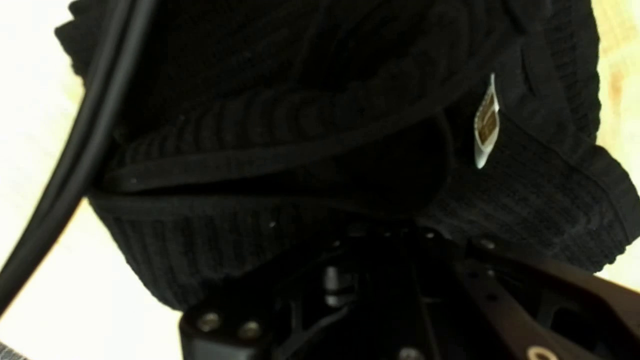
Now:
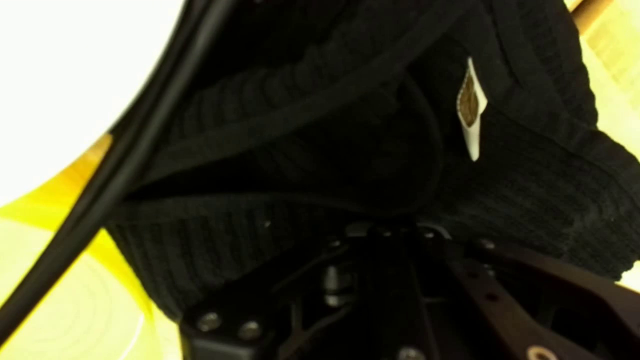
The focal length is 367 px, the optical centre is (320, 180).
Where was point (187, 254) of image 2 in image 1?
moved
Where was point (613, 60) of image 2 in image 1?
out of view
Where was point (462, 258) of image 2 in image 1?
on the gripper
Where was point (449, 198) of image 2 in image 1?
moved
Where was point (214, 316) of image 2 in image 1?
on the gripper
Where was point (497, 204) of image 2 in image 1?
moved
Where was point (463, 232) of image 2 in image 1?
moved
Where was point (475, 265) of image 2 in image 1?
on the gripper
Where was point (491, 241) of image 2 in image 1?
on the gripper
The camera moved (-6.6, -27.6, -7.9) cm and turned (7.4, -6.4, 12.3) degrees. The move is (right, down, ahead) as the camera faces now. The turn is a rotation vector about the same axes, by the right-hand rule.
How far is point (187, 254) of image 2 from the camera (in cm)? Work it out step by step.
Same point in image 1: it moved, so can't triangulate
Depth ≈ 14.2 cm
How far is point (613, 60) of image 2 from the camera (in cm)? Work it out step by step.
Same point in image 1: out of view, so can't triangulate
Depth ≈ 19.7 cm
